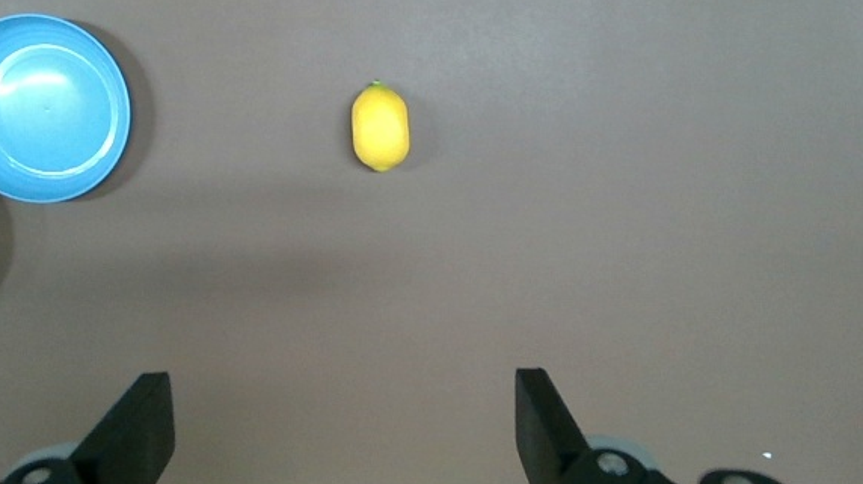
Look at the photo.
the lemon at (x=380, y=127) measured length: 3.6 inches
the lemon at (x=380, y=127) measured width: 2.3 inches
